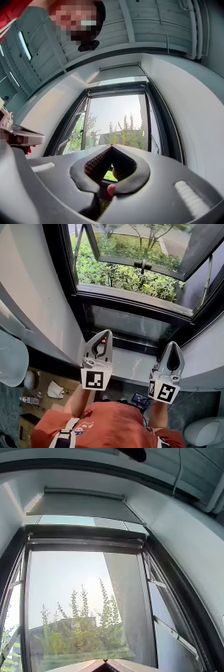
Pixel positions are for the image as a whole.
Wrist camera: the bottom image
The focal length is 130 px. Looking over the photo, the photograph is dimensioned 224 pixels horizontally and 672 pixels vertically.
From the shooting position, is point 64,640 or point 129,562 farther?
point 129,562

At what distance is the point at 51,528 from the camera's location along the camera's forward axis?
65.1 cm

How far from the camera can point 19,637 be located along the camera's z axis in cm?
41.1

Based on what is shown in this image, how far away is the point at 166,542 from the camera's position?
70.6 centimetres

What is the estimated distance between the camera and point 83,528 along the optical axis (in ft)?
2.299

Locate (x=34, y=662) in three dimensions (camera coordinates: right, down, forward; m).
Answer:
(-0.365, 0.443, 0.402)

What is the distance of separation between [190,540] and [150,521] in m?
0.381

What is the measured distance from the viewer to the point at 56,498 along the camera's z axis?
3.271 feet

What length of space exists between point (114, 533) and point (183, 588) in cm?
46.6

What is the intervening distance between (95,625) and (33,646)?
1.056 feet

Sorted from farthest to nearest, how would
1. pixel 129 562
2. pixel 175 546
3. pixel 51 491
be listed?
pixel 51 491 > pixel 129 562 > pixel 175 546

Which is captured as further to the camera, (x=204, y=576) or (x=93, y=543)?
(x=93, y=543)

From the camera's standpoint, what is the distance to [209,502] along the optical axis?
1391 millimetres

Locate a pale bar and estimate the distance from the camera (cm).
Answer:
[83, 541], 70.2 cm

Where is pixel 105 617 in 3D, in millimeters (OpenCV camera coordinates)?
(-35, 290, 605)

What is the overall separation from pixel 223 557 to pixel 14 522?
85.3 cm

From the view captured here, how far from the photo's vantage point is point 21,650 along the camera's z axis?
0.391 m

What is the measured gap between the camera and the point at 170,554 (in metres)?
0.666
